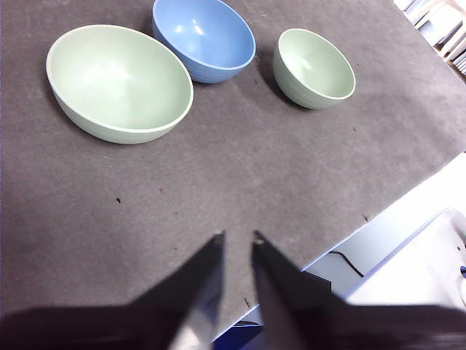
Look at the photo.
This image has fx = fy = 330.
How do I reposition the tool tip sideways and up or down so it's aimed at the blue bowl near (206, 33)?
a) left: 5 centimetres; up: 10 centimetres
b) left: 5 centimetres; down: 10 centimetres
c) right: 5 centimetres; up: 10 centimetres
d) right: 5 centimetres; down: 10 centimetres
a) left: 5 centimetres; up: 10 centimetres
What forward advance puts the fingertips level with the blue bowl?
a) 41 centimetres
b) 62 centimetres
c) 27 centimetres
a) 41 centimetres
